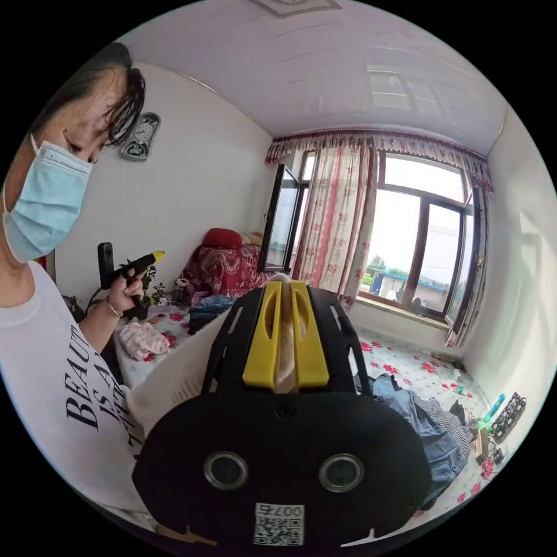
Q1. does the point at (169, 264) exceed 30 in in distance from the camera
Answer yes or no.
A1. yes

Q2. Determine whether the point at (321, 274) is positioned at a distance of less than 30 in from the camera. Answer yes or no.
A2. no

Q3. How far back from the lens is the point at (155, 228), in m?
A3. That's 1.220 m.

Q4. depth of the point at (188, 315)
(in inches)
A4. Maybe 49.3 in.

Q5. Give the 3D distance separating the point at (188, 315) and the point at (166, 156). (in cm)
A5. Best guess: 151.8 cm.

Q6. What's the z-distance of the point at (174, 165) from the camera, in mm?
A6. Somewhere near 1147 mm.

